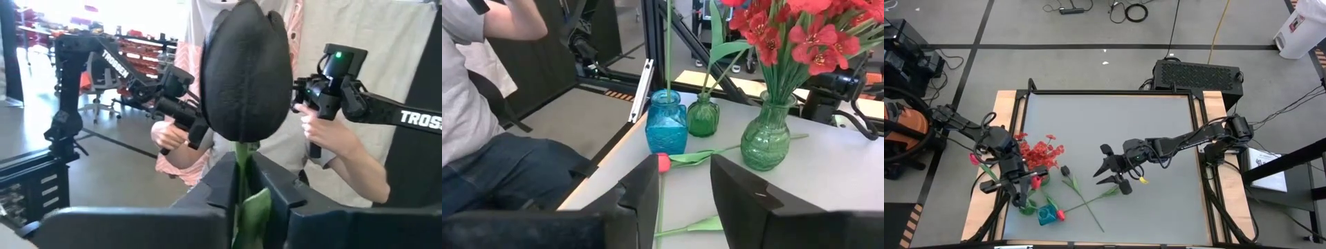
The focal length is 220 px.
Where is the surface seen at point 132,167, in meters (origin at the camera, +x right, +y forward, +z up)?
(-0.926, 2.300, -0.414)

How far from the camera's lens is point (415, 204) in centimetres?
173.5

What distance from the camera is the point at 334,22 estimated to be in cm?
156.3

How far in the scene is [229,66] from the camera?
86 millimetres

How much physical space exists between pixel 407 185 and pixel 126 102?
377.4 centimetres

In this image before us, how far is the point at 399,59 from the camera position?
5.046ft

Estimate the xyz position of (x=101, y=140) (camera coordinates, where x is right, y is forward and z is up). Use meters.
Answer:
(-1.485, 2.719, -0.170)

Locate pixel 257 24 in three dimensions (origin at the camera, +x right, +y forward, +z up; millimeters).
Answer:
(13, 83, 38)

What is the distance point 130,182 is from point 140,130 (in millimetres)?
1247

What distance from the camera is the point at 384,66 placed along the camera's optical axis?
1567 mm

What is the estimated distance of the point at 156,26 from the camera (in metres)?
3.646

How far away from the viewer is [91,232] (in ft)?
0.114

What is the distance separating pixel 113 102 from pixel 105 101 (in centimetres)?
13.1

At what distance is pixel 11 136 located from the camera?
8.119 feet

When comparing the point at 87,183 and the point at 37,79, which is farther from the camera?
the point at 37,79

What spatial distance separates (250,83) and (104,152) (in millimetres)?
2733

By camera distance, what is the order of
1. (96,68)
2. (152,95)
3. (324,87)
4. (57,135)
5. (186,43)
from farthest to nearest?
(96,68) > (186,43) > (57,135) > (152,95) > (324,87)

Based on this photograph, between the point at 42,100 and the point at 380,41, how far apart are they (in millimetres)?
4613

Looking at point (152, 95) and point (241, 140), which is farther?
point (152, 95)

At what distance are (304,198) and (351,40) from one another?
1.856 m

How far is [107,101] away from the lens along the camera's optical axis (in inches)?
144.18

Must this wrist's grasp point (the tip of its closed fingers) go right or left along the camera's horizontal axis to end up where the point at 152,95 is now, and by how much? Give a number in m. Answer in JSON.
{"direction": "left", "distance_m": 0.186}

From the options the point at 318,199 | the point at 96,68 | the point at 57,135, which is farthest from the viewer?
the point at 96,68

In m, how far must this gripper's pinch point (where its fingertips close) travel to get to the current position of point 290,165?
0.732

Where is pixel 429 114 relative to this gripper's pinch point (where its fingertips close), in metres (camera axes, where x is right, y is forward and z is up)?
(0.293, 0.216, 0.037)

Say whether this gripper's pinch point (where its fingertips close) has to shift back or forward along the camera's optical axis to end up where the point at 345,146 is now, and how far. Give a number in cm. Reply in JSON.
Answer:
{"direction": "forward", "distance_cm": 38.3}

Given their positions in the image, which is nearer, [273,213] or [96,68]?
[273,213]
